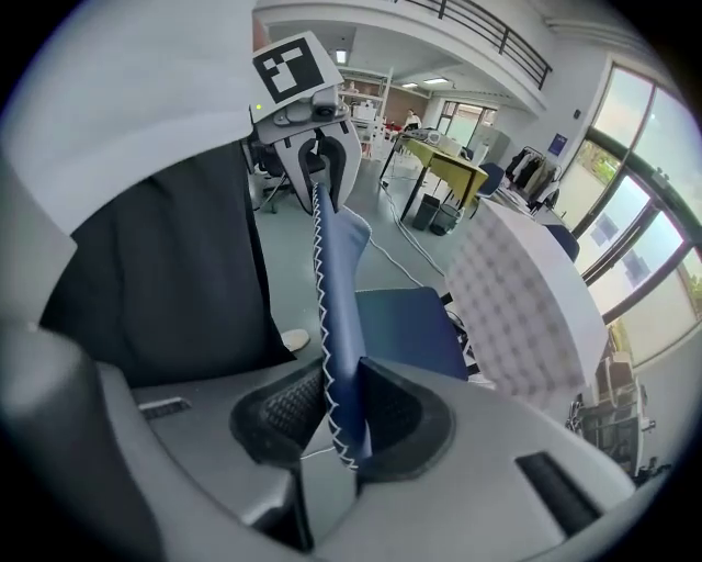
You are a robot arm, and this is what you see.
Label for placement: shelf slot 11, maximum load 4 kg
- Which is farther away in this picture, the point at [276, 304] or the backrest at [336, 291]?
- the point at [276, 304]
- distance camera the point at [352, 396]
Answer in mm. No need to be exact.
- 86 mm
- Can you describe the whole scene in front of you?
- The view is a wide fisheye look at a bright indoor workspace with a grey floor, a table draped in yellowish cloth, clothes on a rack and large glass doors on the right. In the foreground, two grippers hold a blue piece with white stitching, and a person in dark trousers stands on the left. Cables run across the floor and a railing is visible on an upper level.
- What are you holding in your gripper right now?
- A piece of blue material with white zigzag stitching along its edge is held between my gripper's jaws.
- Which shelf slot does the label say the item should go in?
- Shelf slot 11
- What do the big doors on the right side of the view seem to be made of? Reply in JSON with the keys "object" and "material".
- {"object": "doors", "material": "glass panes in dark frames"}
